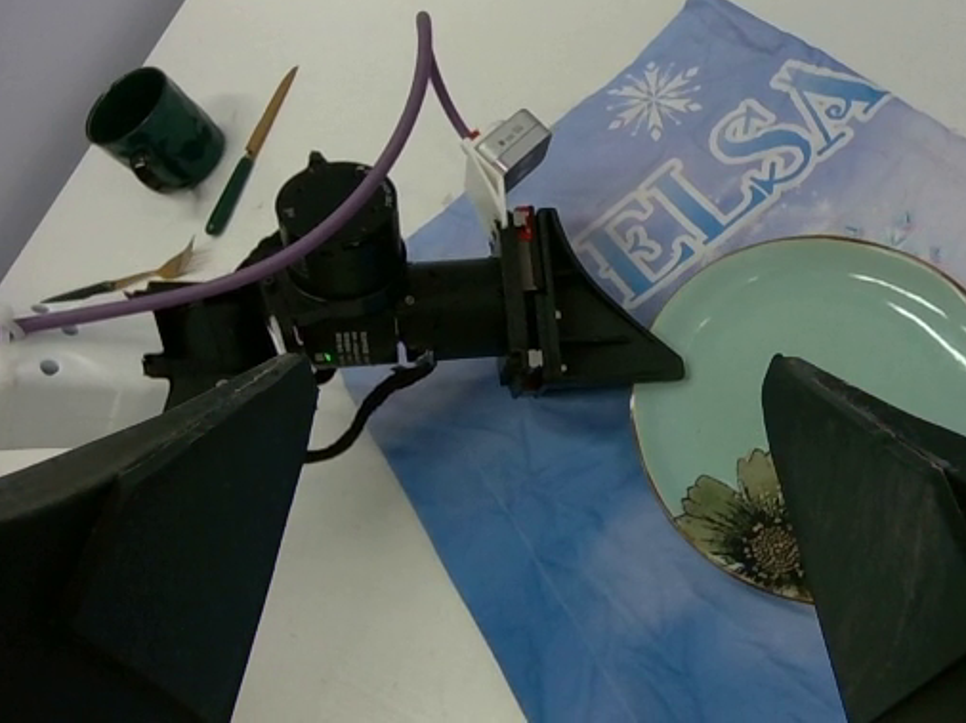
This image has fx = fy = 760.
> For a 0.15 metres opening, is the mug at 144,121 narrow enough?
yes
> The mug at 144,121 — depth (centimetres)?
64.1 centimetres.
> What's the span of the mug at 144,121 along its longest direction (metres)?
That's around 0.116 metres.
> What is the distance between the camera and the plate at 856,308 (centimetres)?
About 42.6 centimetres.
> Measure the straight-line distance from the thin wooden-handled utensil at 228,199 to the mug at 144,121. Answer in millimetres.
About 94 millimetres apart.
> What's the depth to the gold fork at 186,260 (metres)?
0.659 metres from the camera.
